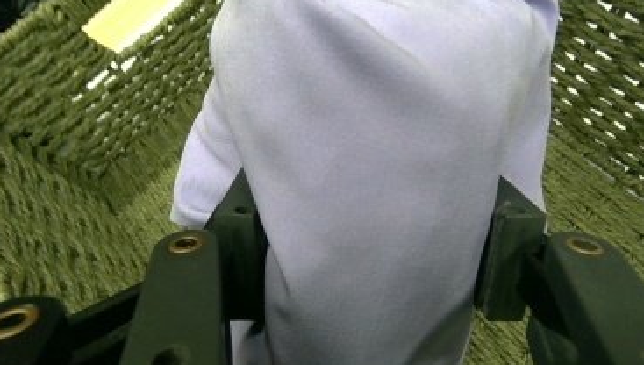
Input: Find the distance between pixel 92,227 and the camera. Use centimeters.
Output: 24
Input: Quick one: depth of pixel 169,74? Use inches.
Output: 11
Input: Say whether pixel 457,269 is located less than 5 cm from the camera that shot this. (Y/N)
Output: N
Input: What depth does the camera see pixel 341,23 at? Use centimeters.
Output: 7
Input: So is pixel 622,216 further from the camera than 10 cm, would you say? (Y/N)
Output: Y
